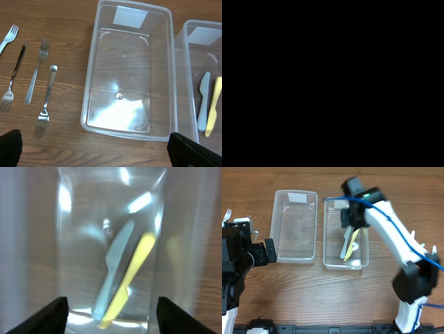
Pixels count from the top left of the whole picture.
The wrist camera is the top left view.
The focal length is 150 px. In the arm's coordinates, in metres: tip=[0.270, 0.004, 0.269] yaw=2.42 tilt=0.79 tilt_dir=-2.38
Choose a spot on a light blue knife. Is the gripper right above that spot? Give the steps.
Light blue knife: at (203, 101)
Going straight down, the gripper lands at: (84, 136)
Offset right in the picture: about 0.312 m
Offset up in the picture: about 0.087 m
Picture right, in the arm's axes = (cos(yaw), sin(yaw)) = (cos(2.42), sin(2.42)) = (-0.751, 0.661)
Picture up, in the arm's axes = (-sin(yaw), cos(yaw)) = (-0.661, -0.751)
Move = offset right * picture right + offset up * picture up = 0.312 * (-0.751, 0.661) + 0.087 * (-0.661, -0.751) = (-0.292, 0.141) m
Goal = tip + move = (0.270, 0.004) + (-0.292, 0.141) = (-0.022, 0.145) m
Distance to move = sqrt((-0.292)^2 + 0.141^2) = 0.324 m
Lined up (within 0.02 m)? 0.324 >= 0.02, so no
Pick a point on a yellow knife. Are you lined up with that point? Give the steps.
Yellow knife: at (213, 104)
Going straight down, the gripper lands at: (84, 136)
Offset right in the picture: about 0.342 m
Offset up in the picture: about 0.080 m
Picture right, in the arm's axes = (cos(yaw), sin(yaw)) = (cos(2.42), sin(2.42)) = (-0.751, 0.661)
Picture up, in the arm's axes = (-sin(yaw), cos(yaw)) = (-0.661, -0.751)
Move = offset right * picture right + offset up * picture up = 0.342 * (-0.751, 0.661) + 0.080 * (-0.661, -0.751) = (-0.310, 0.166) m
Goal = tip + move = (0.270, 0.004) + (-0.310, 0.166) = (-0.040, 0.170) m
Distance to move = sqrt((-0.310)^2 + 0.166^2) = 0.352 m
Lined up (within 0.02 m)? 0.352 >= 0.02, so no
